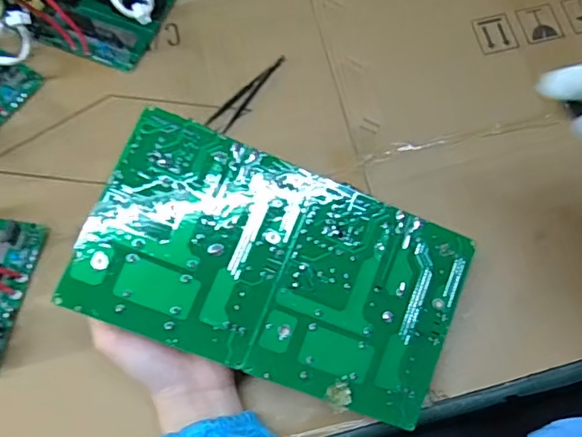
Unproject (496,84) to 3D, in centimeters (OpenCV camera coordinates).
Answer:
(18.6, -12.0, 46.0)

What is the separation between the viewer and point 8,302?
0.437 meters

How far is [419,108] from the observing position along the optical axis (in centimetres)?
46.8

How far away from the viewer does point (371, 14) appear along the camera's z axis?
0.511 metres

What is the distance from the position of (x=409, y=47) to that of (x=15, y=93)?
351mm

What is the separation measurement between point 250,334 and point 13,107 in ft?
1.036

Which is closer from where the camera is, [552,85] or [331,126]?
[552,85]

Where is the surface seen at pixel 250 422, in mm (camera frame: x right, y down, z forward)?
(-25, 142, 370)

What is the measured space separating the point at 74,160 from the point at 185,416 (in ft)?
0.813

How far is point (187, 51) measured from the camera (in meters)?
0.515

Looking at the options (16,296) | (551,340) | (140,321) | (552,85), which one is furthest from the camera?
(16,296)

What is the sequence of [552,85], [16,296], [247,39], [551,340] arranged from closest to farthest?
1. [552,85]
2. [551,340]
3. [16,296]
4. [247,39]

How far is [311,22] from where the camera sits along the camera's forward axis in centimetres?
51.1

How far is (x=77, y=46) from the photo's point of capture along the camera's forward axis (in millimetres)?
520

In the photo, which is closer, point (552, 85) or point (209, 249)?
point (552, 85)

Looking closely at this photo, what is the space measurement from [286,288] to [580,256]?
0.243m

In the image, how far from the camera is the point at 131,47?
516 millimetres

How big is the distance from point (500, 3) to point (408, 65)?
0.115 meters

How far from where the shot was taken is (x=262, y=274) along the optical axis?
0.353m

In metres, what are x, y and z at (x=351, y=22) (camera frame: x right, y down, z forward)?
(0.062, -0.184, 0.509)

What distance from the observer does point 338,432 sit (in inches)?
15.23

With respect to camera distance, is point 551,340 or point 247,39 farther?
point 247,39

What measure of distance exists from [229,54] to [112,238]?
229 mm
